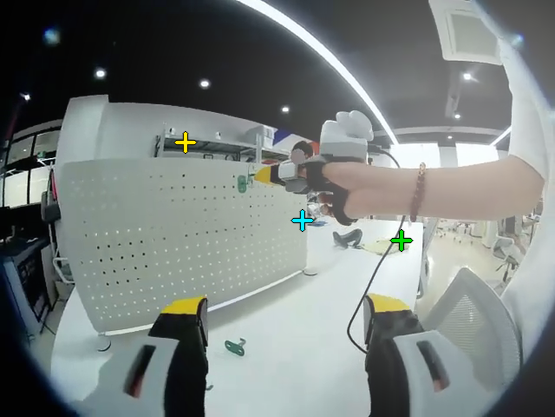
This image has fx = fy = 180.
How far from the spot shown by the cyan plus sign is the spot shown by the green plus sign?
roughly 0.788 m

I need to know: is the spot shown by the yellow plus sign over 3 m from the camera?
No

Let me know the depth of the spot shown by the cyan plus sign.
0.648 m, roughly.

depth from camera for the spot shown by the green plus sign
Roughly 0.992 m.

